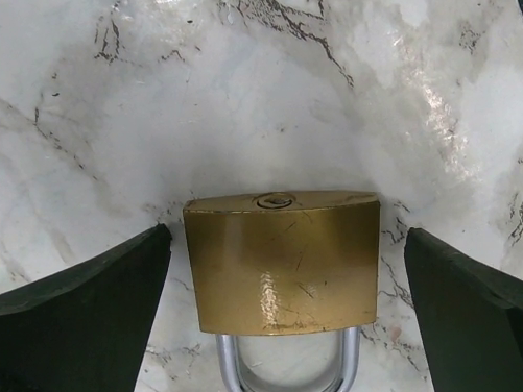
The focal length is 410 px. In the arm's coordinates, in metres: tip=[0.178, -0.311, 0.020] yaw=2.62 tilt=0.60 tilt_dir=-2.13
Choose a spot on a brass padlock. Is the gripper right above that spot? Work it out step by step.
Brass padlock: at (284, 262)
Where the gripper would land: (287, 239)
Error right in the picture: about -0.001 m
Error up in the picture: about 0.000 m
Picture right, in the arm's axes = (cos(yaw), sin(yaw)) = (cos(2.62), sin(2.62)) = (-0.867, 0.498)
Picture up, in the arm's axes = (-sin(yaw), cos(yaw)) = (-0.498, -0.867)
Move = error right * picture right + error up * picture up = -0.001 * (-0.867, 0.498) + 0.000 * (-0.498, -0.867) = (0.001, 0.000) m
Target = tip + move = (0.178, -0.311) + (0.001, 0.000) = (0.179, -0.311) m
Length of the move = sqrt(0.001^2 + 0.000^2) = 0.001 m
Lined up (within 0.02 m)? 0.001 < 0.02, so yes
